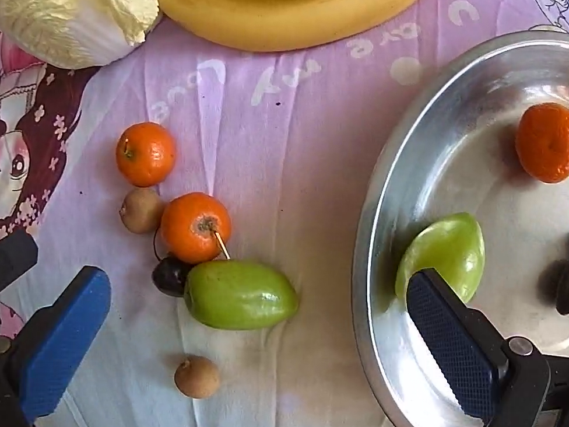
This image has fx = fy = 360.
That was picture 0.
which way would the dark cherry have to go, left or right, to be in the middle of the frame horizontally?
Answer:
right
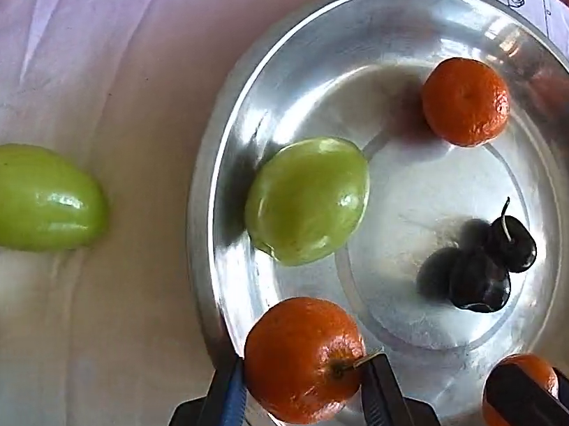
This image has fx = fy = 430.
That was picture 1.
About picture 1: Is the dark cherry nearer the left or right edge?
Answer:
right
